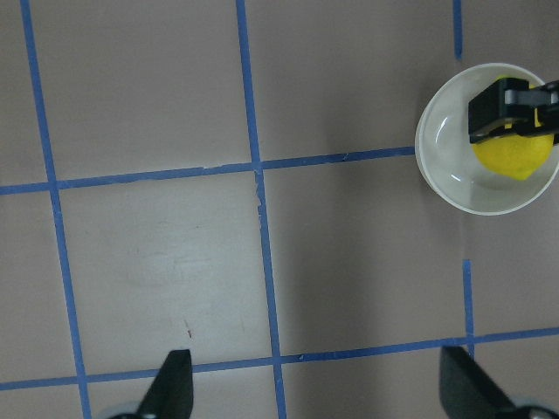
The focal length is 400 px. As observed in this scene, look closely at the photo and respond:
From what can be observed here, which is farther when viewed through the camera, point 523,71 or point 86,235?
point 86,235

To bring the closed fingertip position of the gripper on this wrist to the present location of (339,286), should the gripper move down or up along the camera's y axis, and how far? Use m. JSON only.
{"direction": "down", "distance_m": 0.035}

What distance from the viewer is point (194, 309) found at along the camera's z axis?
493 mm

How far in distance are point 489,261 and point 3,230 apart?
0.583 meters

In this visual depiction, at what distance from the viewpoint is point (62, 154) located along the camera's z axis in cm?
47.1

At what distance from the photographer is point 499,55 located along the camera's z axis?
0.467m

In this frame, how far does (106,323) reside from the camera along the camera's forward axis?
49.3 centimetres

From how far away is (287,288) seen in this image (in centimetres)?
49.2

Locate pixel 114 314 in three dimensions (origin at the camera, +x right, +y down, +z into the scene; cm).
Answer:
(-20.3, 12.6, 49.2)

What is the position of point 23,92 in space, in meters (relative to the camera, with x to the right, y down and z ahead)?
(-0.296, -0.137, 0.462)

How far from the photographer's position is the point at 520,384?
1.672 ft

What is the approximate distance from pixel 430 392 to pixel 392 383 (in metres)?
0.049

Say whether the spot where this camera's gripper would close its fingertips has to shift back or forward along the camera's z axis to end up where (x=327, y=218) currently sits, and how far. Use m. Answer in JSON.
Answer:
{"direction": "forward", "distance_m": 0.323}

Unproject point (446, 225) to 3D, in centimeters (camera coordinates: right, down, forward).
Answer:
(19.8, 1.7, 48.7)

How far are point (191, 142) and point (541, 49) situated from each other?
0.419 metres

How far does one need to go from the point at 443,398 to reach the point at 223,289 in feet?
1.219

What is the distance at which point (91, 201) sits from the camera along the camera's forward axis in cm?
47.7

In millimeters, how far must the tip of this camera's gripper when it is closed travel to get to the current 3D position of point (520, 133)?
261

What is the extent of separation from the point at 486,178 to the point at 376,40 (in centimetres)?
20.6

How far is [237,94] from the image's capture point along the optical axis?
46.6 centimetres

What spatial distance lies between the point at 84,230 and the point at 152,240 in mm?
81

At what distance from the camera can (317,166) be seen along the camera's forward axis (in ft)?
1.564

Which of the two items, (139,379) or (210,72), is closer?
(210,72)

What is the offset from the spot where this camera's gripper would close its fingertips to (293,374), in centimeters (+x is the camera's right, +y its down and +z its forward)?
(0.1, 14.6, 34.3)

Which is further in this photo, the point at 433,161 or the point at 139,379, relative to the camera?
the point at 139,379
